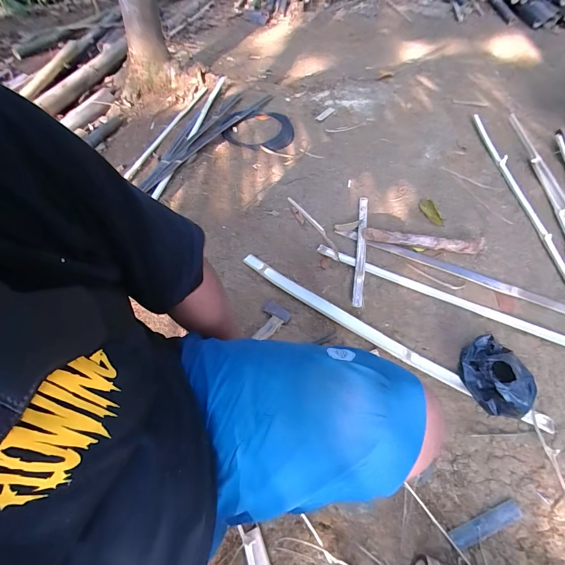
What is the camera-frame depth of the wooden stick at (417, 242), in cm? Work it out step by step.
Edges: (364, 236), (484, 247)
Physical size across the line of sight ≈ 40.6 cm
Apparent size = √((484 − 364)² + (247 − 236)²) = 121 px
Focal length ≈ 310 px
Depth = focal length × physical size ÷ apparent size = 310 × 40.6 ÷ 121 = 104.0 cm
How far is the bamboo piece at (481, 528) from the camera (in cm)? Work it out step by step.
Edges: (454, 542), (519, 506)
Physical size across the line of sight ≈ 15.4 cm
Apparent size = √((519 − 454)² + (542 − 506)²) = 74 px
Depth = focal length × physical size ÷ apparent size = 310 × 15.4 ÷ 74 = 64.5 cm
